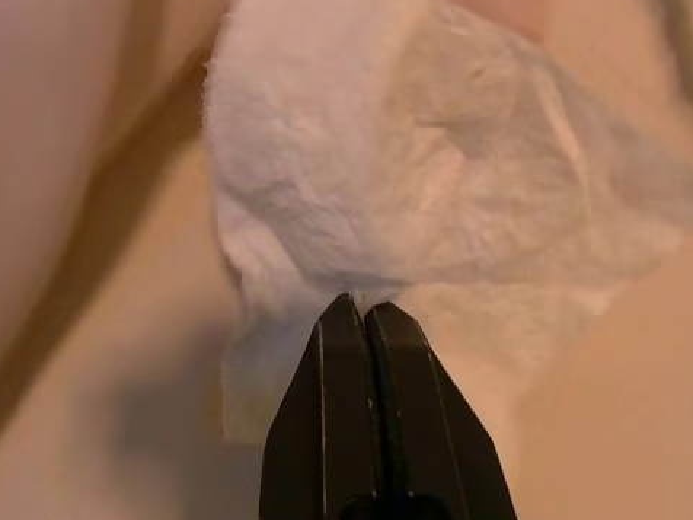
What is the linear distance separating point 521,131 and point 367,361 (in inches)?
2.32

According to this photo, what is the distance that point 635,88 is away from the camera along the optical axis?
0.18 m

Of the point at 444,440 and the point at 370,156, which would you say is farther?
the point at 370,156

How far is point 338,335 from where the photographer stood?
86 mm

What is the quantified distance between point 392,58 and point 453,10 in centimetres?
1.8

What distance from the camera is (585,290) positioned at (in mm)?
124

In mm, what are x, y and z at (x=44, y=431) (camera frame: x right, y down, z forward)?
(-58, 33, 111)

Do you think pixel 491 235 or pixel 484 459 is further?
pixel 491 235

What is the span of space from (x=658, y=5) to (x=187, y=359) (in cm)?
18.3

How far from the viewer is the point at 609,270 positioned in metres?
0.12

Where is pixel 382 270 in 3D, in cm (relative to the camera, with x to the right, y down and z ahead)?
(0.6, 0.2, 10.5)

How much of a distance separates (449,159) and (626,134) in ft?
0.16

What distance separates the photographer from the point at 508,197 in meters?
0.12

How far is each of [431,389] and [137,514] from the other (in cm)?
6.6

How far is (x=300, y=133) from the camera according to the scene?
0.324 feet

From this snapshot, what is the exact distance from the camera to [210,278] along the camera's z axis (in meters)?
0.11

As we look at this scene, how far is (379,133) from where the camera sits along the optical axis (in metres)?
0.10

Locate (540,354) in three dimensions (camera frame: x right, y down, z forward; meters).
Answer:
(0.039, 0.019, 0.122)

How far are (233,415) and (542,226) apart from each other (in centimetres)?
7.0

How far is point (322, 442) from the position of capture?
69 mm
